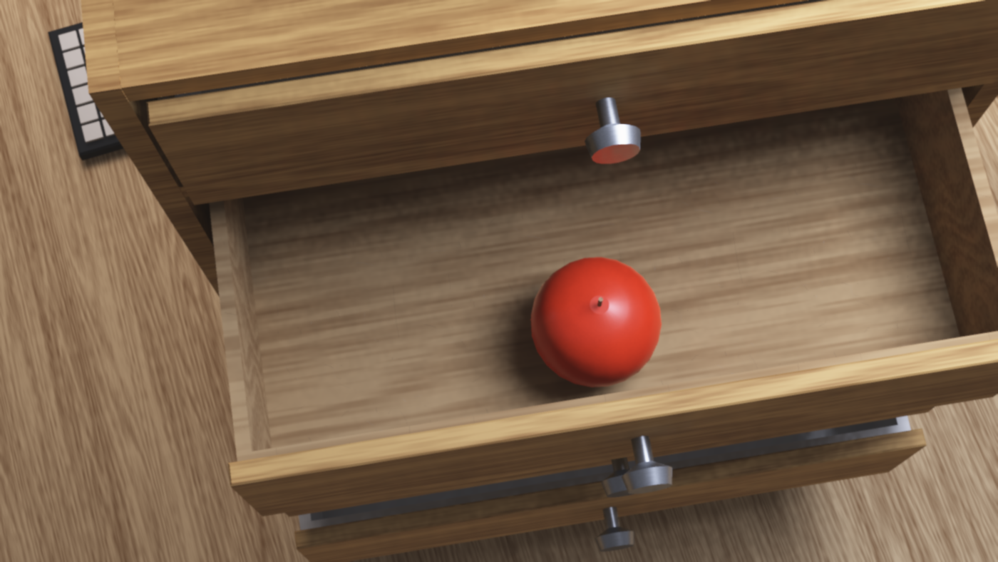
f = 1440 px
Comparing the surface at column 94, row 128 with the surface at column 559, row 232, the nearer to the camera is the surface at column 559, row 232.
Comparing how far the surface at column 234, row 202 and the surface at column 56, row 210 are from the camera, the farther is the surface at column 56, row 210.
Looking through the camera, the surface at column 510, row 28 is about 64.8 centimeters away.
The camera is separated from the surface at column 38, row 368 by 123.6 centimeters.
In camera coordinates, the surface at column 217, row 548 has a depth of 118.8 centimeters.
Straight-line distance, the surface at column 234, row 202 to the surface at column 56, row 210: 50.5 centimeters.
